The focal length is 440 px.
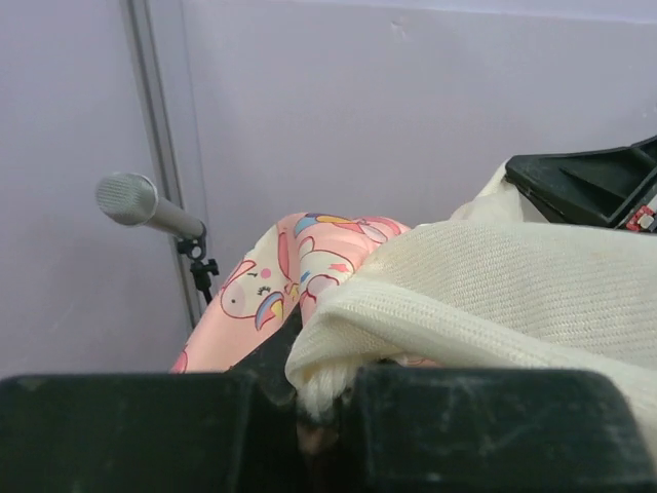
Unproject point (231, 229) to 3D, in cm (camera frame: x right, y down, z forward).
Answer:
(-17.9, -3.1, 82.1)

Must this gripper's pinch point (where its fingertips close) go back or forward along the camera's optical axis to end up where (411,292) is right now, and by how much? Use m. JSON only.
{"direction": "back", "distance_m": 0.070}

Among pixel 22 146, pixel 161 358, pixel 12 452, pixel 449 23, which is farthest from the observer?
pixel 161 358

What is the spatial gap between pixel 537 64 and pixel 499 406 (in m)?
0.724

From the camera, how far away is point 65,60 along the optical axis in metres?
0.474

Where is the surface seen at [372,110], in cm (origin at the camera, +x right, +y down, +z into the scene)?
(6.7, -20.9, 68.5)

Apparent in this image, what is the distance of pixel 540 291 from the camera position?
0.234 ft

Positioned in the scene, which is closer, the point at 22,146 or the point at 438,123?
the point at 22,146

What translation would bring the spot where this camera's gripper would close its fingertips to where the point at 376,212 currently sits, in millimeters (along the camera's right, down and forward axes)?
(87, -79, 634)

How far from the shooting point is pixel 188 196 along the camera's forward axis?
78.6cm

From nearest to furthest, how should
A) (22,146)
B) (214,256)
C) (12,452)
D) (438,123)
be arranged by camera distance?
(12,452)
(22,146)
(438,123)
(214,256)

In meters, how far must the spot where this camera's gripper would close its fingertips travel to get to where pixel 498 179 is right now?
0.226

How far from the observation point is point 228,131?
0.715 meters

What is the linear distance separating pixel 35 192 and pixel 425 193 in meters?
0.560

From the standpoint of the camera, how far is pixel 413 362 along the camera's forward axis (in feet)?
0.253

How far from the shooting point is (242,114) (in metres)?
0.698

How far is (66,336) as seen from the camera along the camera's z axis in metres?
0.506

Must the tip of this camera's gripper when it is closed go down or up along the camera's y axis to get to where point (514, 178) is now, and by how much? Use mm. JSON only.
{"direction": "up", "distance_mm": 68}

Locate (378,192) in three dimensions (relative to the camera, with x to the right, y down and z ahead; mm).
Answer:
(85, -92, 761)

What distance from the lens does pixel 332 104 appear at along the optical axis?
682mm

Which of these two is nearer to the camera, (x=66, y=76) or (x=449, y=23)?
(x=66, y=76)

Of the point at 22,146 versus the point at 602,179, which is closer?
the point at 602,179

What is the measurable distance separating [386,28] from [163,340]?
0.635 metres

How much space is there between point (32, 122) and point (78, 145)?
0.077 m

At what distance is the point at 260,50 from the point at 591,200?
1.667ft

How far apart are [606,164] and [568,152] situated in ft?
1.481

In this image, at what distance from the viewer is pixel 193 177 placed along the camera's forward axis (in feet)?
2.502
